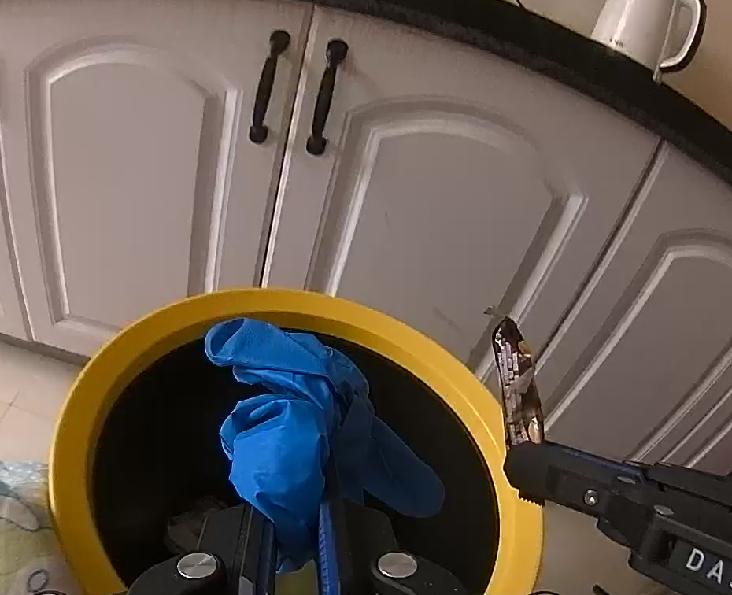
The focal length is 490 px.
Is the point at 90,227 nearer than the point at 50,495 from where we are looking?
No

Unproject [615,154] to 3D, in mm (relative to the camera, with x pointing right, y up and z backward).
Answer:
(286, 166, -482)

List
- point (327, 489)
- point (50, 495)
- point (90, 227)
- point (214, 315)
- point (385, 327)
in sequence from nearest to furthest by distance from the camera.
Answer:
1. point (327, 489)
2. point (50, 495)
3. point (214, 315)
4. point (385, 327)
5. point (90, 227)

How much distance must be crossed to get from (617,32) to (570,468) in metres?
0.891

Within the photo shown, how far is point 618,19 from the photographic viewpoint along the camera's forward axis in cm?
71.1

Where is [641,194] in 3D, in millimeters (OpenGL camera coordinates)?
(333, 130, -506)

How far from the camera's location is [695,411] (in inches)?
28.05

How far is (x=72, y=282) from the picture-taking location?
63.8 cm

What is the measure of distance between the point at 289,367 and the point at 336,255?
47.4 centimetres

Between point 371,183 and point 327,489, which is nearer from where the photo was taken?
point 327,489

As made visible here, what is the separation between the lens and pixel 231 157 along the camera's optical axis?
1.704 ft

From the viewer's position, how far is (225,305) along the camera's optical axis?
0.317 m

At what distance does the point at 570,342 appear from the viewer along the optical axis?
646 millimetres

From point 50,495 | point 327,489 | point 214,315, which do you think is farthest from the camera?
point 214,315

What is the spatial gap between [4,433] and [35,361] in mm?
174

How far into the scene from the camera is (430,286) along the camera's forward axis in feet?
1.993

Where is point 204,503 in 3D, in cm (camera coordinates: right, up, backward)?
(-14.3, -18.5, -39.1)

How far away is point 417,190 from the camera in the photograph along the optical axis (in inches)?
20.99

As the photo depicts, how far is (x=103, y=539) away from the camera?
17.3 cm

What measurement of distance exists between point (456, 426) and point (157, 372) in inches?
8.00

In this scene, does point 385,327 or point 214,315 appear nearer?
point 214,315

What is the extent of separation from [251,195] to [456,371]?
33.6 centimetres

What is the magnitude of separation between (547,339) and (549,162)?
256 millimetres
